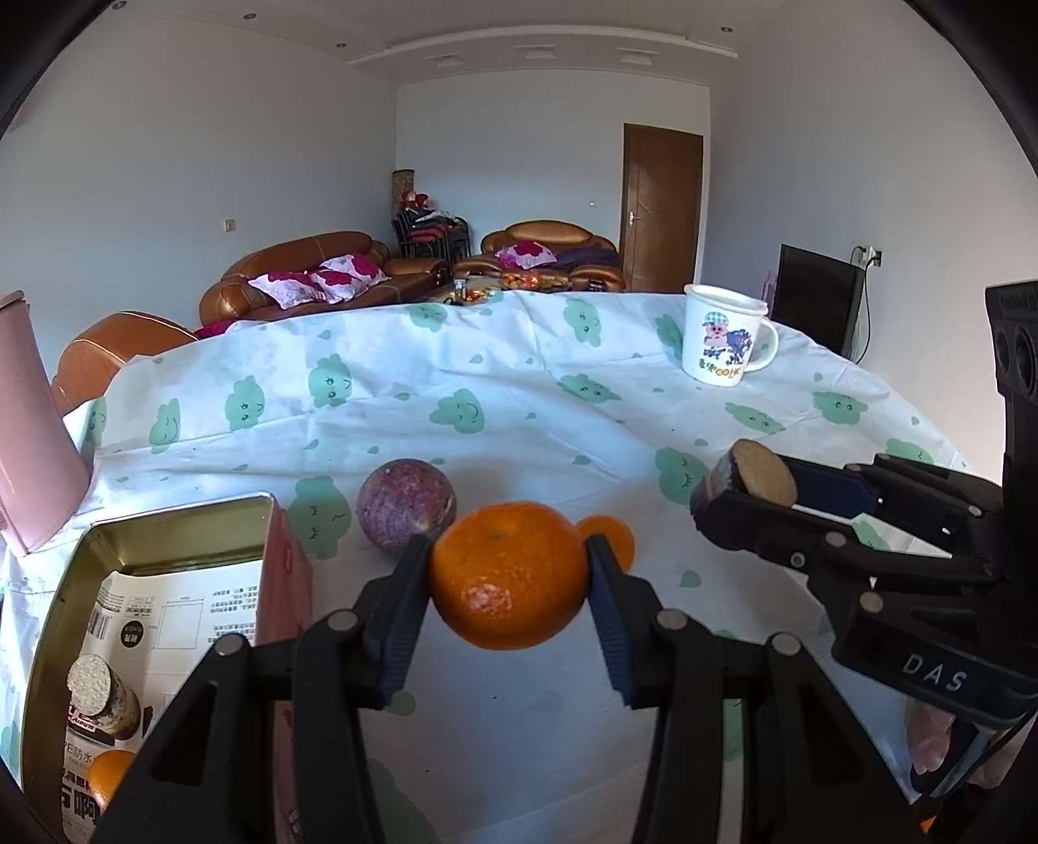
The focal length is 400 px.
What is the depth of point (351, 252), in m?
2.95
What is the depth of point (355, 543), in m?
0.20
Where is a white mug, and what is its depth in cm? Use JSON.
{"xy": [730, 326], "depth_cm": 35.0}
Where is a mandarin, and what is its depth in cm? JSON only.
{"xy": [510, 567], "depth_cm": 9.6}
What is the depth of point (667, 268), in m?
3.81
